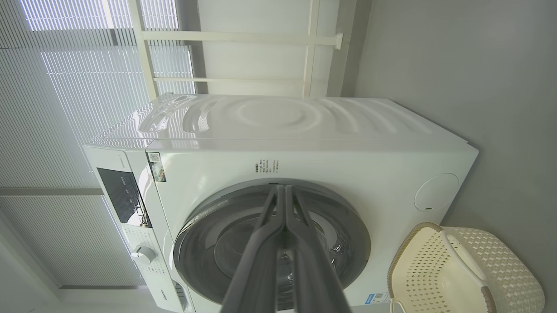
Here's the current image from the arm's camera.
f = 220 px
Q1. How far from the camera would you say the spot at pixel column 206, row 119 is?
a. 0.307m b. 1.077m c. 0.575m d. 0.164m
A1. c. 0.575m

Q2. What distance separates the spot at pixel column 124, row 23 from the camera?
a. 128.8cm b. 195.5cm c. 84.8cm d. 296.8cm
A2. a. 128.8cm

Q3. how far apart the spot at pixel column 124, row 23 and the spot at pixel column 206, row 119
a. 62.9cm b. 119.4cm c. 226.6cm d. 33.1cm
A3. b. 119.4cm

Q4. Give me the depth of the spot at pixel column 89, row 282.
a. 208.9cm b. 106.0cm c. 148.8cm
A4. a. 208.9cm

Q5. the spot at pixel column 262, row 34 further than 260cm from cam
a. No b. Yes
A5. a. No

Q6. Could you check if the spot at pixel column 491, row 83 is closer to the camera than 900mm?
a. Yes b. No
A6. a. Yes

